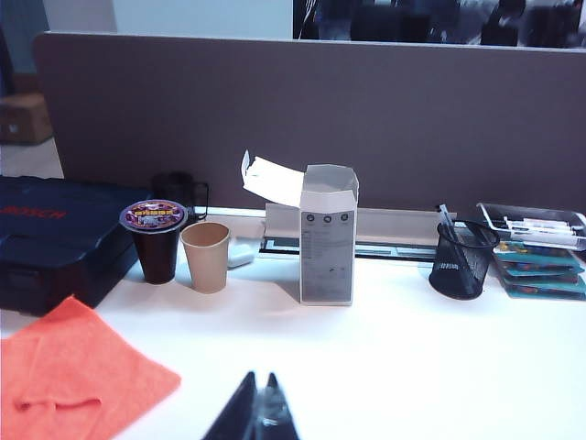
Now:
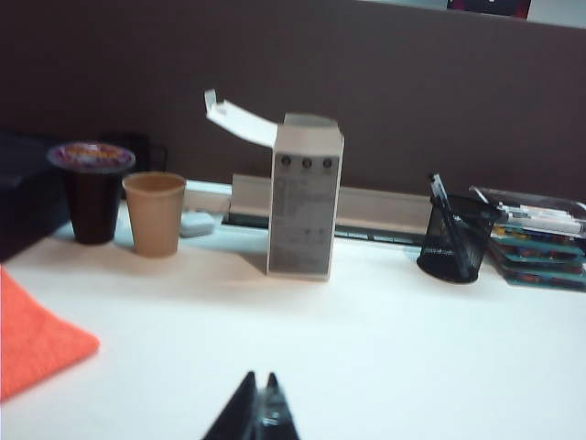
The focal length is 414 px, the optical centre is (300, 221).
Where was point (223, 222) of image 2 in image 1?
[261, 250]
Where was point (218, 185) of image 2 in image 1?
[253, 210]
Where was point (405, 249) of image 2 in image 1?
[419, 266]
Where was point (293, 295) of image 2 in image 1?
[323, 322]
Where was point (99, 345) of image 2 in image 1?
[181, 380]
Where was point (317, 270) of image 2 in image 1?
[341, 298]
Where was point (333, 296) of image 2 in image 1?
[356, 320]
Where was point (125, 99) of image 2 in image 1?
[169, 146]
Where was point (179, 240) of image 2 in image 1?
[227, 273]
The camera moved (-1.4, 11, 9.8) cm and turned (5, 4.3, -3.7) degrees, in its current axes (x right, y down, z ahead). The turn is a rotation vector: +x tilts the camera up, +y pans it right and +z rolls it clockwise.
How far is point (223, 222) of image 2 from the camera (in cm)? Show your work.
Match in image 1: (261, 250)
Lens distortion: small
Corrected for the turn = (261, 250) rotated by (-5, -4.3, 3.7) degrees = (226, 283)
Shift in y = 283 − 222 = 61 px
Pixels from centre = 283 − 221 = 62 px
Depth = (focal length × move down − pixels from centre × move ahead) / shift = (414 × 11 − 62 × 9.8) / 61 = (4554 − 607.6) / 61 = 3946.4 / 61 = 64.7 cm
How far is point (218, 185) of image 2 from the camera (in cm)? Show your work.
Match in image 1: (253, 210)
Lens distortion: small
Corrected for the turn = (253, 210) rotated by (-5, -4.3, 3.7) degrees = (221, 242)
Shift in y = 242 − 185 = 57 px
Pixels from centre = 242 − 221 = 21 px
Depth = (focal length × move down − pixels from centre × move ahead) / shift = (414 × 11 − 21 × 9.8) / 57 = (4554 − 205.8) / 57 = 4348.2 / 57 = 76.3 cm
